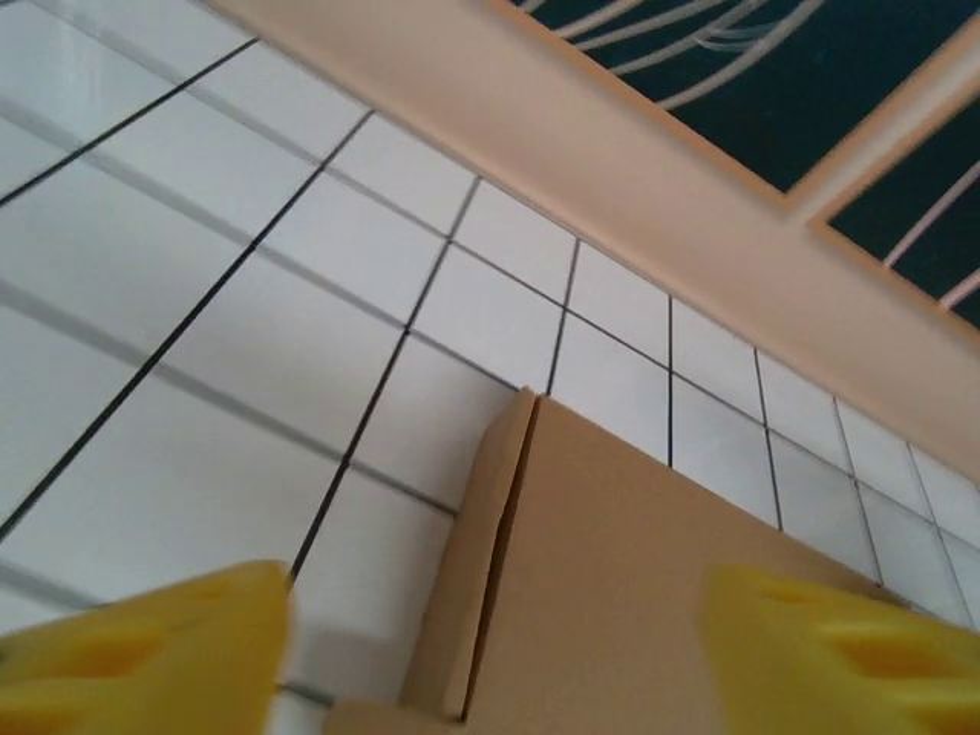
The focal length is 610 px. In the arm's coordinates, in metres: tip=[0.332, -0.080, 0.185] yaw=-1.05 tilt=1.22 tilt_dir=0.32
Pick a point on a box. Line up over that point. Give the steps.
Box: at (559, 627)
Going straight down, the gripper lands: below the picture
Gap right in the picture ≈ 0.105 m
Gap up in the picture ≈ 0.047 m
Picture right, in the arm's axes = (cos(yaw), sin(yaw)) = (cos(-1.05), sin(-1.05)) = (0.498, -0.867)
Picture up, in the arm's axes = (-sin(yaw), cos(yaw)) = (0.867, 0.498)
Move = gap right * picture right + gap up * picture up = 0.105 * (0.498, -0.867) + 0.047 * (0.867, 0.498) = (0.093, -0.068) m
Goal = tip + move = (0.332, -0.080) + (0.093, -0.068) = (0.425, -0.148) m
Distance to move = sqrt(0.093^2 + (-0.068)^2) = 0.115 m
Lined up before moving (within 0.02 m)? 0.115 >= 0.02, so no
